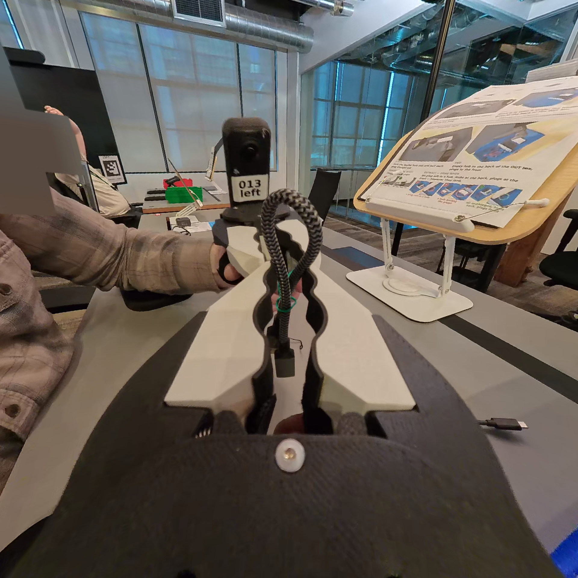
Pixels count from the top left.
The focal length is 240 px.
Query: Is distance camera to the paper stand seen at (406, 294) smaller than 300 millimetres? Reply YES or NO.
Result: NO
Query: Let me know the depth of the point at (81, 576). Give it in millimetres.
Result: 36 millimetres
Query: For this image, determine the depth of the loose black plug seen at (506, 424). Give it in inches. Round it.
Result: 10 inches
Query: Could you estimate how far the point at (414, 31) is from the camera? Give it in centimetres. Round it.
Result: 372 centimetres
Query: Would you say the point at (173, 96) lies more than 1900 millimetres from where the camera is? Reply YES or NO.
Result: YES
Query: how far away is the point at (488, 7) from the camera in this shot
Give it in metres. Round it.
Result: 2.48 metres
